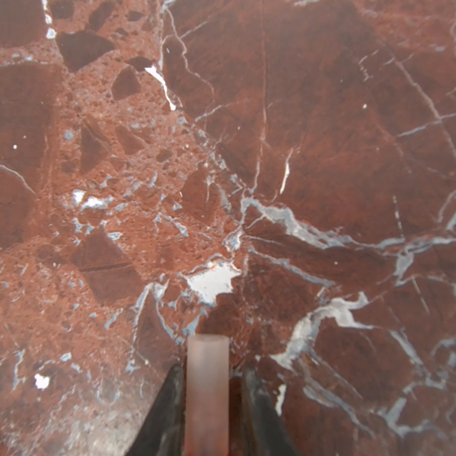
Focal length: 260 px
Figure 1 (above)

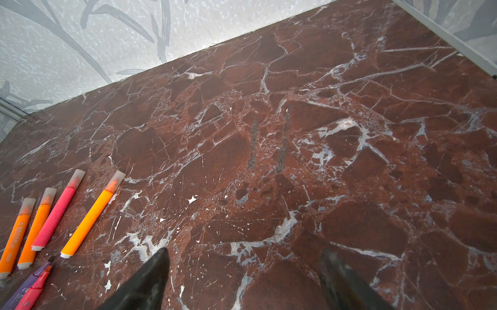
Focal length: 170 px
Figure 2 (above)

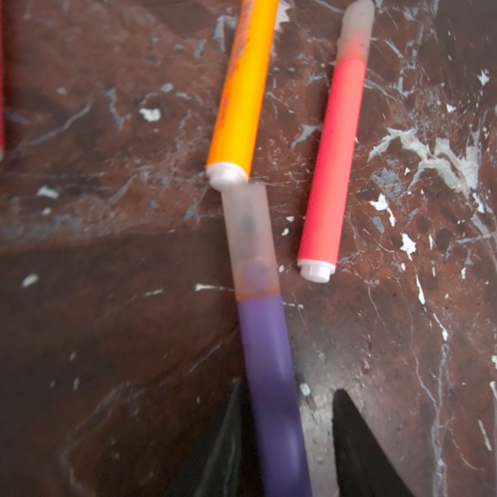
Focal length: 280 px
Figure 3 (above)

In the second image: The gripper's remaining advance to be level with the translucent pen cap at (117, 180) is 0.19 m.
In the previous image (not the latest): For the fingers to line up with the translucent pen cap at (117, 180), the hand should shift 0.21 m to the left.
